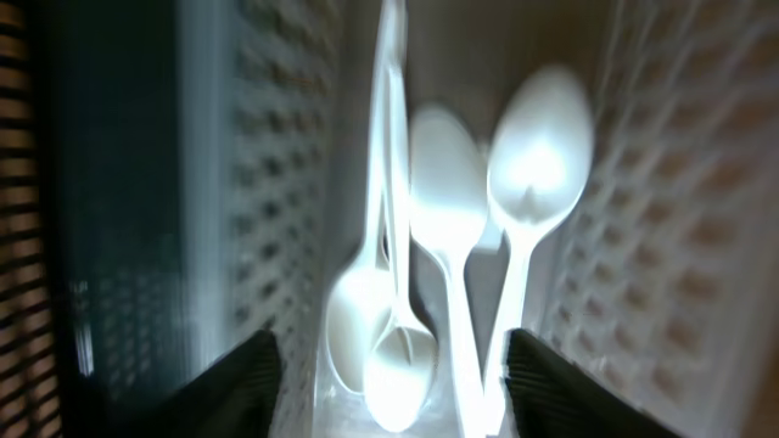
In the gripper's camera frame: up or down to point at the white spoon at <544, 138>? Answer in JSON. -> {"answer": "up"}
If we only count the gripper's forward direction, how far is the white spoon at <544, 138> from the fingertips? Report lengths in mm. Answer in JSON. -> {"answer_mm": 86}
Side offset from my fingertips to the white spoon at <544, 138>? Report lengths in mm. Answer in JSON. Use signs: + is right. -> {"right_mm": 63}
